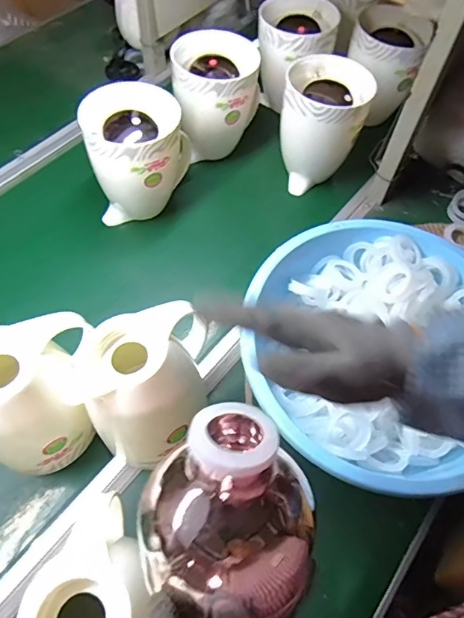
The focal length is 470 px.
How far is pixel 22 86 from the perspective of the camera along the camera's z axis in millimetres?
1076

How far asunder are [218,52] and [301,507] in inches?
30.47

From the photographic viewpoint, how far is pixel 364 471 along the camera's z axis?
514 mm

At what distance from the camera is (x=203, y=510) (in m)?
0.297

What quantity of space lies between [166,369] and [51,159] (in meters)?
0.519

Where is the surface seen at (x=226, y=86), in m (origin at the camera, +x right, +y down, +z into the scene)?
(-0.009, -0.368, 0.771)

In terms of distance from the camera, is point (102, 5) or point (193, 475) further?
point (102, 5)

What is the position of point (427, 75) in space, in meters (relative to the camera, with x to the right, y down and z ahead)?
(0.282, -0.339, 0.671)

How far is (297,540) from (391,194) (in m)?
0.731

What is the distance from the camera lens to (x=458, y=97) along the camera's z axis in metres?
0.820

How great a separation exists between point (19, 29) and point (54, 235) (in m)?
1.108

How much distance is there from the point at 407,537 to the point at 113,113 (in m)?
0.730

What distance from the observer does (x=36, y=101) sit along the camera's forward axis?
1.068 metres

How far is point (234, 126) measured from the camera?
33.58 inches

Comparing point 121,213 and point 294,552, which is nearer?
point 294,552

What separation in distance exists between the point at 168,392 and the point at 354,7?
2.880 ft

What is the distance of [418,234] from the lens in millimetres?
673

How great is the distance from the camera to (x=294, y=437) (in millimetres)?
523

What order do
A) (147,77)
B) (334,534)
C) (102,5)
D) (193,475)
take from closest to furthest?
(193,475) < (334,534) < (147,77) < (102,5)

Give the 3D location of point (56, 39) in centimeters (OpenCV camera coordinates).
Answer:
(-40.4, -62.2, 107.7)

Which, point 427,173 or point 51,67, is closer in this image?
point 427,173

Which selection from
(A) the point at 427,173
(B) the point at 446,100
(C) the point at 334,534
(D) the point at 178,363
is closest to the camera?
(D) the point at 178,363

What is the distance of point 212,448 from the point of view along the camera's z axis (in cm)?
28.9
